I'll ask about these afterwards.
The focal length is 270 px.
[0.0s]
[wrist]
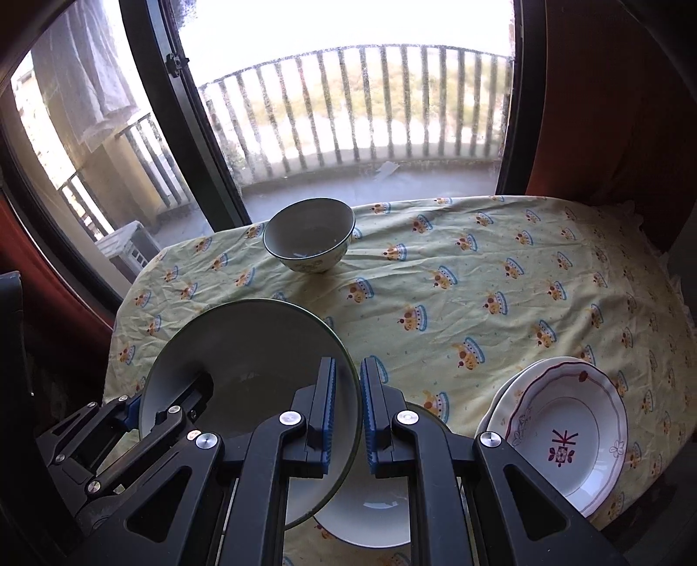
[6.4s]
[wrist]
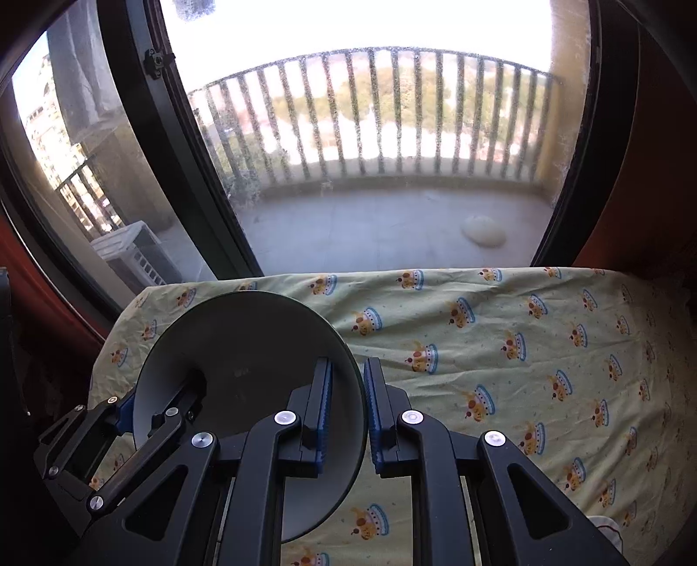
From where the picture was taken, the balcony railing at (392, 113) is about 360 mm away.
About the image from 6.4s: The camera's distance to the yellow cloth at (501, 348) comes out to 275 mm.
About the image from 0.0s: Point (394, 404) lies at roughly 88 mm from the camera.
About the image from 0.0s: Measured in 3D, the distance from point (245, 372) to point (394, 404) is 98 mm.
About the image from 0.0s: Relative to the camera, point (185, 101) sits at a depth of 366 mm.
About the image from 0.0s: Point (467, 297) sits 330 mm from the camera.
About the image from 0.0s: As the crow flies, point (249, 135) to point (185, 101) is 186 mm.
